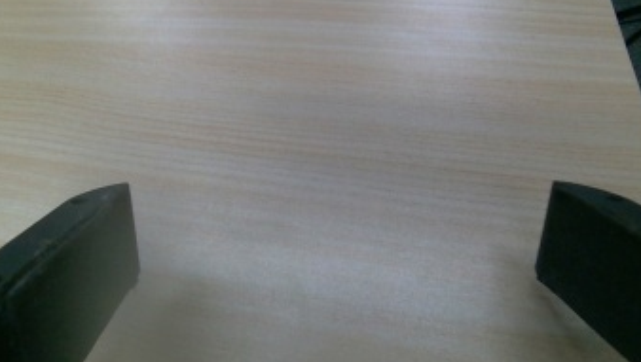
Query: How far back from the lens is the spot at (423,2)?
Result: The depth is 16.1 cm.
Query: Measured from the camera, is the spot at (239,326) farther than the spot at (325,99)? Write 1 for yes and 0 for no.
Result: 0
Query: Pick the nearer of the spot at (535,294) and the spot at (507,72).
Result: Going with the spot at (535,294).
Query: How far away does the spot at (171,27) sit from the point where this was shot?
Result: Close to 15.7 cm.
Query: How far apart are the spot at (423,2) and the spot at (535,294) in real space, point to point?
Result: About 11.3 cm, straight-line.
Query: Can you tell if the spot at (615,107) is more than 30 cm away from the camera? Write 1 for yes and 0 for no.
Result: 0
